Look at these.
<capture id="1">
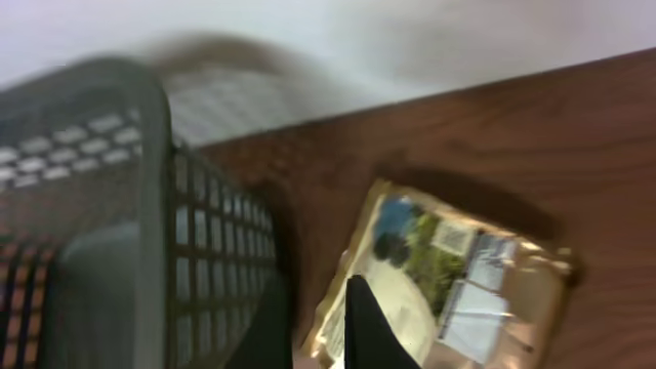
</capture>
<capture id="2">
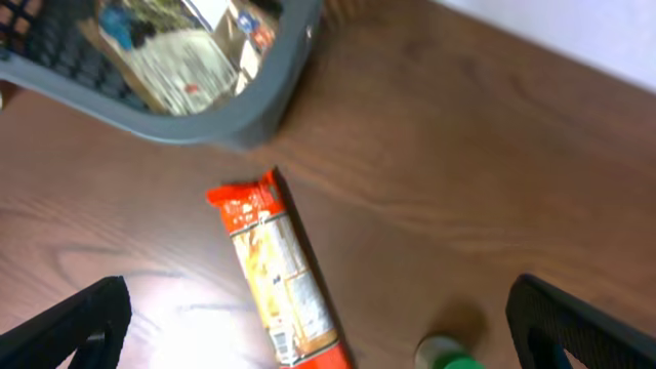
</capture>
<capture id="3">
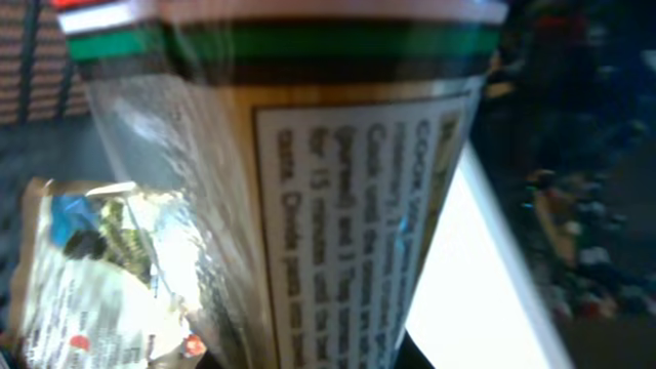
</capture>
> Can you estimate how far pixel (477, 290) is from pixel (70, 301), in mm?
about 456 mm
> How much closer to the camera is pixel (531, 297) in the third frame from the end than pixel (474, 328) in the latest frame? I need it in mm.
131 mm
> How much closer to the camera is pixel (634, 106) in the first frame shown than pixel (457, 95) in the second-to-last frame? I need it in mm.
138 mm
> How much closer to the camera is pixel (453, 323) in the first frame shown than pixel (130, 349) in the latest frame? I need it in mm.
50 mm
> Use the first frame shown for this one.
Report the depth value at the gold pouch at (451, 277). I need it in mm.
about 317 mm
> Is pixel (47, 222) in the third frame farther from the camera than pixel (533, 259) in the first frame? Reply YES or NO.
YES
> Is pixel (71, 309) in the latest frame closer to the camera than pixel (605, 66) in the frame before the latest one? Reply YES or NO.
YES
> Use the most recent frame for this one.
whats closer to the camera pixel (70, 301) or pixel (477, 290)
pixel (70, 301)
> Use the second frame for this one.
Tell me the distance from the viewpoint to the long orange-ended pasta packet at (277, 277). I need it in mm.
about 427 mm
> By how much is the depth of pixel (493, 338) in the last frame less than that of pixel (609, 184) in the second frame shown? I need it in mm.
91 mm
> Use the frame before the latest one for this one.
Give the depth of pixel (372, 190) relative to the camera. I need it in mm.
about 484 mm
